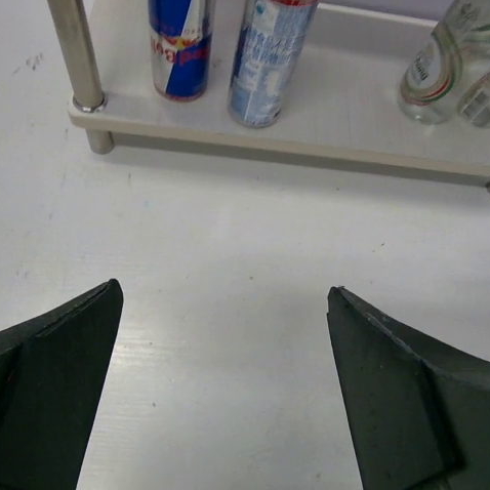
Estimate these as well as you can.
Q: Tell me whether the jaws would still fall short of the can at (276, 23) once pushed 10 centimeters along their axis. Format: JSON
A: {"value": true}
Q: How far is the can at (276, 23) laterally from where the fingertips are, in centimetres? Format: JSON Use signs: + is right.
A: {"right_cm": 2.9}
